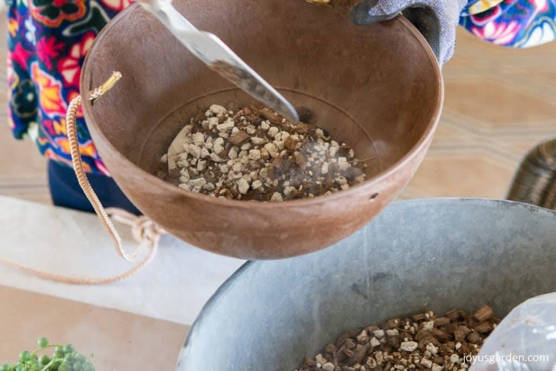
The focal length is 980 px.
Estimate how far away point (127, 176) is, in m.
0.711
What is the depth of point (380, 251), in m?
0.958
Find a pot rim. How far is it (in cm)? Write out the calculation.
Pixel: (288, 203)
Opposite edges: (88, 122), (427, 144)
Size in the image = √((427 − 88)² + (144 − 122)²) = 340 px
Real size ≈ 25.0 cm
Distance = focal length × real size / size in the image = 980 × 25.0 / 340 = 72.1 cm
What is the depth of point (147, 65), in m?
0.843
